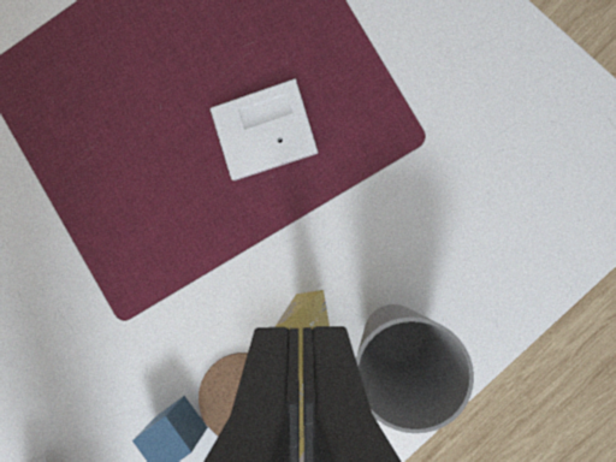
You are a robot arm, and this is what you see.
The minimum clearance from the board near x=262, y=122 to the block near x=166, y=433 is 9 inches.
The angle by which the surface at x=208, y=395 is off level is 0 deg.
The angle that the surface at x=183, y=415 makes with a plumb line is 0 deg.
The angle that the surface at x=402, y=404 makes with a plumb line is 8 deg.
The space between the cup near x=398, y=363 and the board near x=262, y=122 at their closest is 6 inches.
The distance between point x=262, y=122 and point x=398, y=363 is 11 inches.
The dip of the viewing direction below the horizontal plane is 84 deg.
